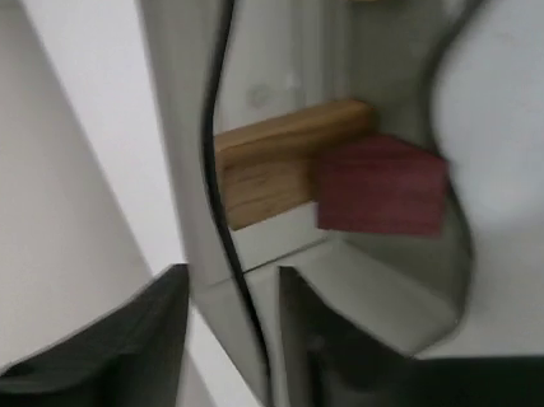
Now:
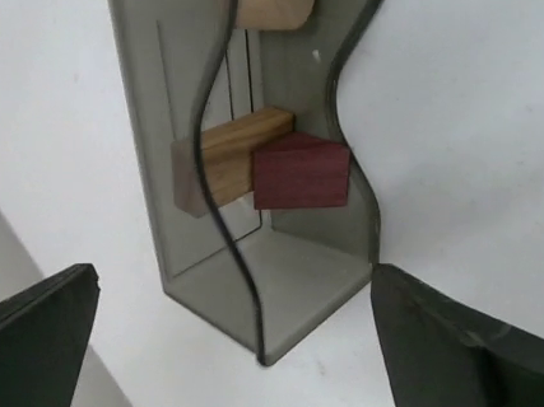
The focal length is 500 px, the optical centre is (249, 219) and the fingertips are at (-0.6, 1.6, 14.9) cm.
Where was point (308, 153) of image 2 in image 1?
[388, 164]
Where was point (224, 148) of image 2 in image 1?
[265, 146]
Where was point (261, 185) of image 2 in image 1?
[322, 196]
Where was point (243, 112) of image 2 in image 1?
[315, 100]
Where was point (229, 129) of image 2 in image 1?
[279, 123]
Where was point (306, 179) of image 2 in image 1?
[381, 197]
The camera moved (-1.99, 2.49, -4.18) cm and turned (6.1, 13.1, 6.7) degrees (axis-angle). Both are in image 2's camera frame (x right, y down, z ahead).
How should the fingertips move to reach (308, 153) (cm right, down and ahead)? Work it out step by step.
Same point in image 1: (388, 164)
Lens distortion: small
Corrected for the turn = (388, 164) rotated by (-6.1, -13.1, -6.7) degrees = (266, 210)
Parallax in y = 210 − 153 = 57 px
Pixels from centre = 210 − 219 = -9 px
Depth = (focal length × move down − pixels from centre × move ahead) / parallax = (500 × 2.49 − (-9) × (-4.18)) / 57 = (1245 − 37.62) / 57 = 1207.38 / 57 = 21.2 cm
Right of the camera = (x − centre x) × depth / focal length = (308 − 249) × 21.2 / 500 = 2.5 cm
Down from the camera = (y − centre y) × depth / focal length = (153 − 219) × 21.2 / 500 = -2.8 cm
From the fingertips = (right, down, depth) − fingertips = (2.5, -2.8, 21.2) − (-0.6, 1.6, 14.9) = (3.1, -4.4, 6.3) cm
Would closing now pinch that exact spot? no
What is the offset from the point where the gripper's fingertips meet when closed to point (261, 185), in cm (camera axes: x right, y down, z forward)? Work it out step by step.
Same point in image 1: (322, 196)
Lens distortion: small
Corrected for the turn = (322, 196) rotated by (-6.1, -13.1, -6.7) degrees = (207, 248)
Parallax in y = 248 − 185 = 63 px
Pixels from centre = 248 − 219 = 29 px
Depth = (focal length × move down − pixels from centre × move ahead) / parallax = (500 × 2.49 − 29 × (-4.18)) / 63 = (1245 − (-121.22)) / 63 = 1366.22 / 63 = 21.7 cm
Right of the camera = (x − centre x) × depth / focal length = (261 − 249) × 21.7 / 500 = 0.5 cm
Down from the camera = (y − centre y) × depth / focal length = (185 − 219) × 21.7 / 500 = -1.5 cm
From the fingertips = (right, down, depth) − fingertips = (0.5, -1.5, 21.7) − (-0.6, 1.6, 14.9) = (1.1, -3.1, 6.8) cm
Would closing now pinch that exact spot? no
